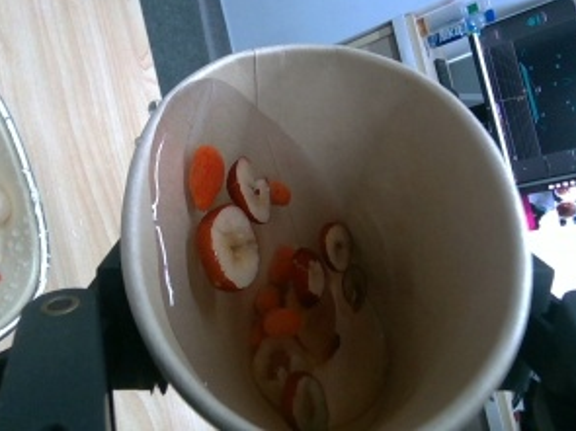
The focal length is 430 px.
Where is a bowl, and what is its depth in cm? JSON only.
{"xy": [346, 125], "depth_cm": 11.0}
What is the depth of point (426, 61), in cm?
138.1
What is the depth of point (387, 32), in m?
1.37
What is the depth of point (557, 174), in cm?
152.6
